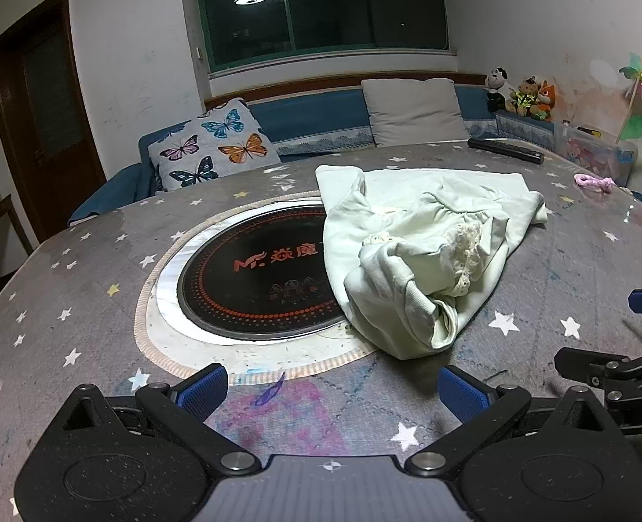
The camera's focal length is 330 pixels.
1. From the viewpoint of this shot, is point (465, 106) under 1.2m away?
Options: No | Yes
No
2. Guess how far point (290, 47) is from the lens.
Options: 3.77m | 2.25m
2.25m
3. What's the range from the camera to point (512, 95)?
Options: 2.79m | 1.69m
1.69m
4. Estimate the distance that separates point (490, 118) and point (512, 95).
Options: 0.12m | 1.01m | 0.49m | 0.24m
0.24m
